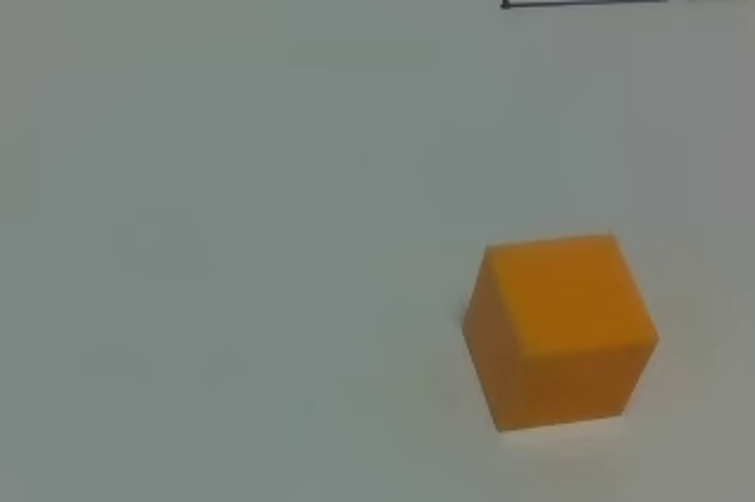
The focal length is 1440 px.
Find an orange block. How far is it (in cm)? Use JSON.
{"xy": [560, 336], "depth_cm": 35.9}
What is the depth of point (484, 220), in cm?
42.0
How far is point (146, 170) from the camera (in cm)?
41.5
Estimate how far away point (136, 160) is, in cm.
41.7
